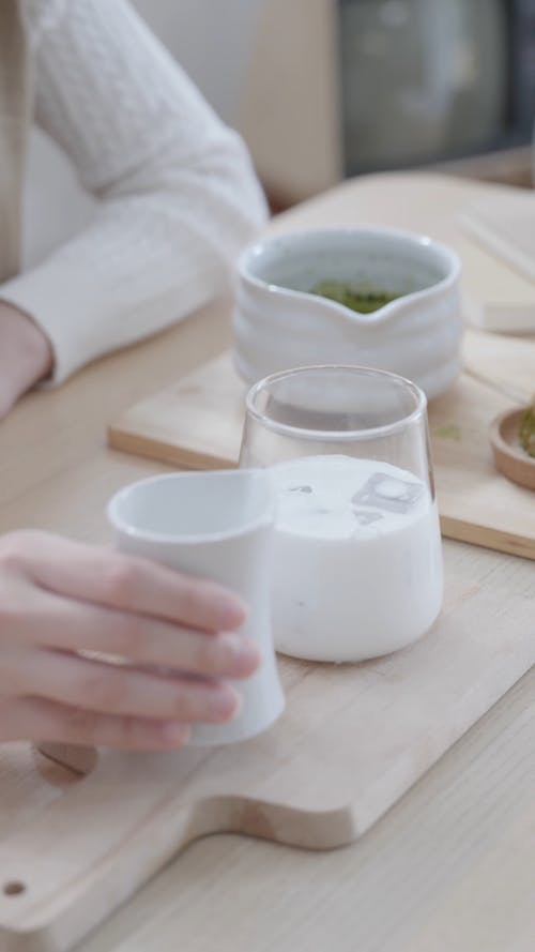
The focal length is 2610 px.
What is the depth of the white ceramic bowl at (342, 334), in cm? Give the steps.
Endpoints: (232, 316), (463, 316)
Real size ≈ 11.3 cm
Size in pixels = 463 - 232 = 231 px
Distance from the camera = focal length × real size / size in pixels = 2610 × 11.3 / 231 = 127.7 cm
